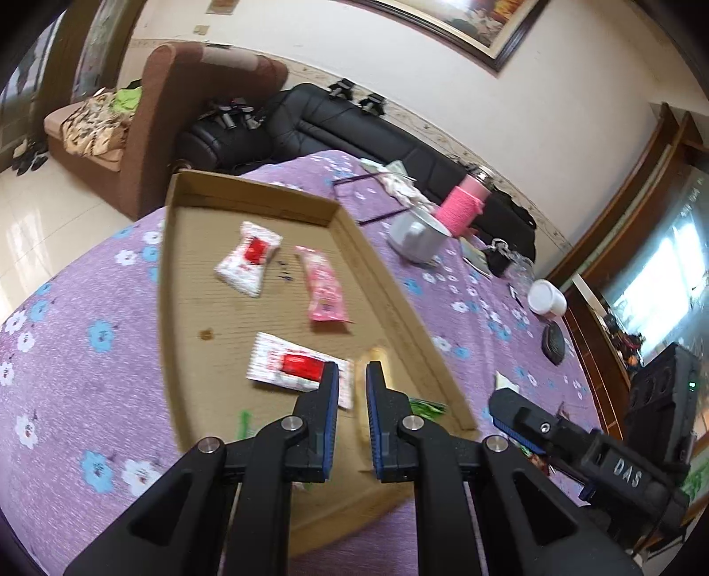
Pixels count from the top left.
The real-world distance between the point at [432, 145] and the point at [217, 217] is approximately 1.63 m.
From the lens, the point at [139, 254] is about 0.17 m away.
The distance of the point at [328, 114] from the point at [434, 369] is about 1.50 m.
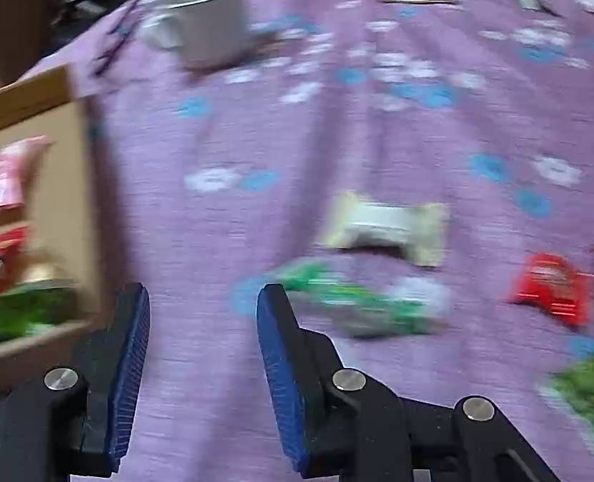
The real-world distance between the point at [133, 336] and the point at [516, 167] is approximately 0.23 m.
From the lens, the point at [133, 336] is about 0.09 m away.
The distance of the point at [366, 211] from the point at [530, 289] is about 0.09 m.
